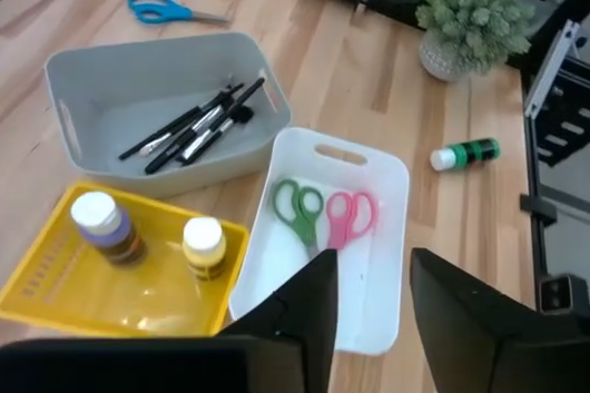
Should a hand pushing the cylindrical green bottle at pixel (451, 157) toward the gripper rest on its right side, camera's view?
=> Yes.
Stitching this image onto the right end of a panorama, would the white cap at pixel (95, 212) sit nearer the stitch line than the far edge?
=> Yes.
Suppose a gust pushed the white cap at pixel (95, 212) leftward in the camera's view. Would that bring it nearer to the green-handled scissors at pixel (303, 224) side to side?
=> No.
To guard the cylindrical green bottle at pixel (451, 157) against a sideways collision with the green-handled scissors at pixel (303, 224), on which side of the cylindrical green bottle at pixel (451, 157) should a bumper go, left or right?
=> Left.
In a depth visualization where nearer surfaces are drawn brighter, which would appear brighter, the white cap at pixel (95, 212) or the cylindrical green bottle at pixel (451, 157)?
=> The white cap.
